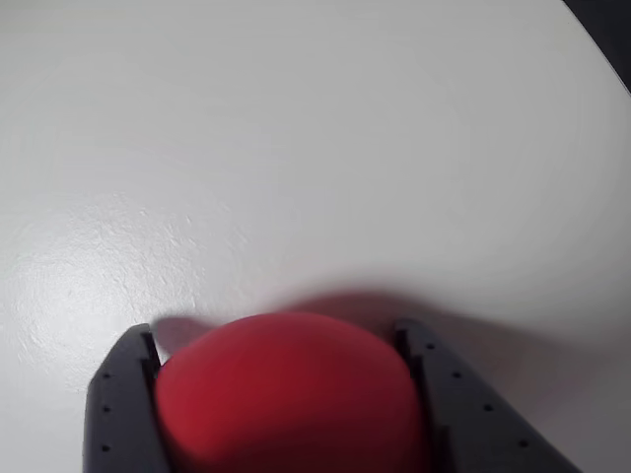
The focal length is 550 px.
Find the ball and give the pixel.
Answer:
[291,390]

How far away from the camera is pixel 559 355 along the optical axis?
121 millimetres

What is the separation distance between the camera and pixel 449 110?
4.61 inches

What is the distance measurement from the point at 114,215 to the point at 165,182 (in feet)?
0.051

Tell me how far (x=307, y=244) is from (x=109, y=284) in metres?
0.050

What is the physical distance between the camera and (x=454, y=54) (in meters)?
0.116

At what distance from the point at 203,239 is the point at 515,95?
0.079 meters

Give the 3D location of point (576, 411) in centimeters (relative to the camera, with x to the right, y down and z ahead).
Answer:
(5.7, 4.6, 12.2)

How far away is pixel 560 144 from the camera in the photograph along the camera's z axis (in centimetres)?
11.7

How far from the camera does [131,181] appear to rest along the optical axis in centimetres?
11.9

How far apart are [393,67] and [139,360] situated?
86mm

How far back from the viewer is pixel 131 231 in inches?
4.68

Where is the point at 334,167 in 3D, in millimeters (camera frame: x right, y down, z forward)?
(-4, -14, 119)

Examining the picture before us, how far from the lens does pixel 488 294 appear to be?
12.0 centimetres

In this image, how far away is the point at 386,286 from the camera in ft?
0.397
